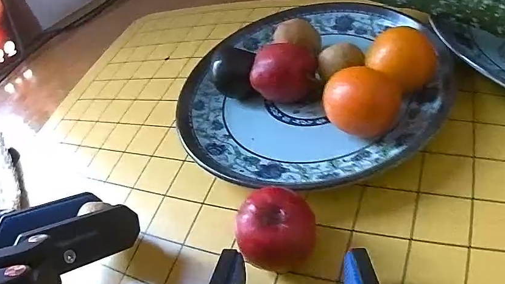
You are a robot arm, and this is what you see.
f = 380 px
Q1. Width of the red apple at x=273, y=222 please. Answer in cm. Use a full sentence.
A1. For the red apple at x=273, y=222, the width is 2.7 centimetres.

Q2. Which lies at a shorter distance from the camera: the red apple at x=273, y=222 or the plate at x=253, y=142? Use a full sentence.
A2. Comparing how far the red apple at x=273, y=222 and the plate at x=253, y=142 are from the camera, the nearer is the red apple.

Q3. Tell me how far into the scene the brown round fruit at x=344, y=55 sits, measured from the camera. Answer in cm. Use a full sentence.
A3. The distance between the lens and the brown round fruit at x=344, y=55 is 17.6 centimetres.

